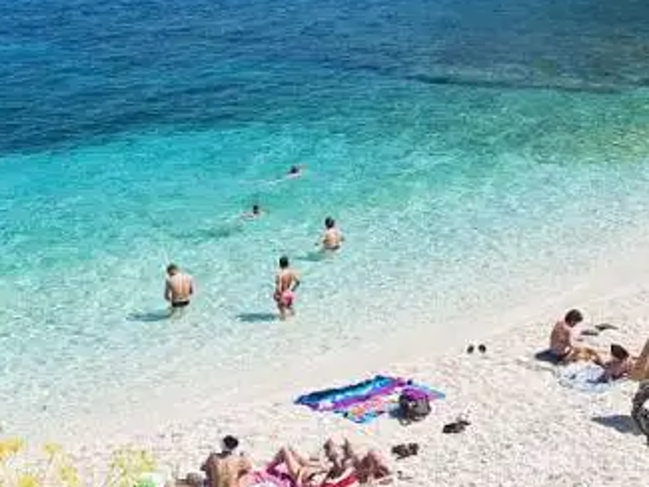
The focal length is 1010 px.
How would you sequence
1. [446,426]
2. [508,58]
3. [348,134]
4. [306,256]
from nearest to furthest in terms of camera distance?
[446,426] < [306,256] < [348,134] < [508,58]

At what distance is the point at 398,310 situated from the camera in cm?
1747

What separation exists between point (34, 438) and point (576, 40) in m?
33.1

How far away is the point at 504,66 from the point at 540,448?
87.7 ft

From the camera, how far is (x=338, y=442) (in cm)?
1285

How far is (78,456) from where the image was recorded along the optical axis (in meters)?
13.5

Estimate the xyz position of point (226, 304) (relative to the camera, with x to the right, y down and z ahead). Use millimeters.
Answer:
(-1658, 1043, 18063)

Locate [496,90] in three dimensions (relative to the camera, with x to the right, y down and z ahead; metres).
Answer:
(5.78, -5.13, 33.42)

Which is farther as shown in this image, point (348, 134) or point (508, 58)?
point (508, 58)

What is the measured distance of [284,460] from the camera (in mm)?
12633

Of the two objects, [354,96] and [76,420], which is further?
[354,96]

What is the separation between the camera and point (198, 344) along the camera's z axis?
54.7 feet

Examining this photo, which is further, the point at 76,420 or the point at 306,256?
the point at 306,256

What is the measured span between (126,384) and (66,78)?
24221 mm

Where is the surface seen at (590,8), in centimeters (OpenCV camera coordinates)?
(1364, -1206, 5039)

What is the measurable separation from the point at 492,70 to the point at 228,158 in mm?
13832

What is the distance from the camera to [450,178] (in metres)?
24.0

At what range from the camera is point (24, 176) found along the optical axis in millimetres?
25799

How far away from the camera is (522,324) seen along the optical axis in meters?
16.7

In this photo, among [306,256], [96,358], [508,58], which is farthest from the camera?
[508,58]

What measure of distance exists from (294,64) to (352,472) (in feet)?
92.5

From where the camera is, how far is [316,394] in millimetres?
14547

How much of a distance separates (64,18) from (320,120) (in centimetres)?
2711
